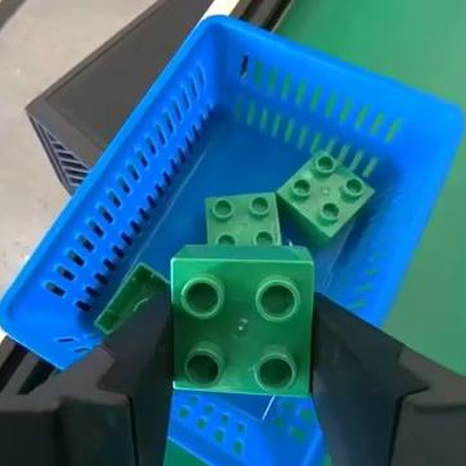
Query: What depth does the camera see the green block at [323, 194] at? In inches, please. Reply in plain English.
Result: The green block at [323, 194] lies at roughly 7.1 inches from the camera.
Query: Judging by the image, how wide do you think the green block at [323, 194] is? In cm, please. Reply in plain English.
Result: The green block at [323, 194] is approximately 3.3 centimeters in width.
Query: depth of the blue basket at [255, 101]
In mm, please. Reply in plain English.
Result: The blue basket at [255, 101] appears at a camera distance of 195 millimeters.
